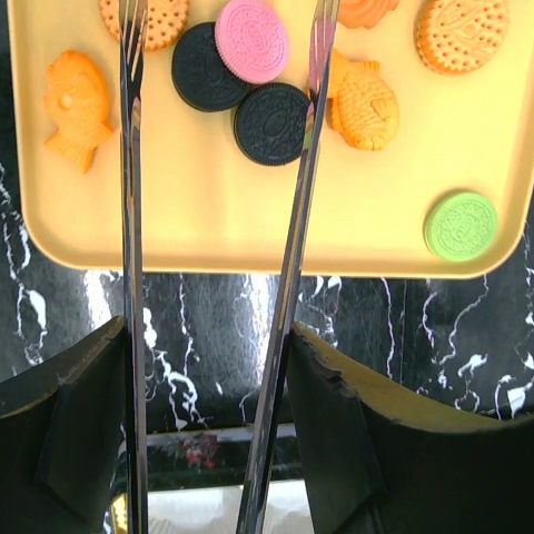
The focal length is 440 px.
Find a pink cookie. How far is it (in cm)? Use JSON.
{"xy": [250, 33], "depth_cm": 22.8}
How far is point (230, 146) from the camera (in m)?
0.26
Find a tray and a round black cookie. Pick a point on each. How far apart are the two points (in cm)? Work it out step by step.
Tray: pixel (473, 128), depth: about 26.4 cm
Round black cookie: pixel (204, 82), depth: about 23.9 cm
Gap in the image plane: about 16.5 cm
Depth gap = 26.4 - 23.9 = 2.5 cm
Total distance = sqrt(gap in the image plane^2 + depth gap^2) = sqrt(16.5^2 + 2.5^2) = 16.7 cm
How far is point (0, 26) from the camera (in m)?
0.24
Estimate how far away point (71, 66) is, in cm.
22.7
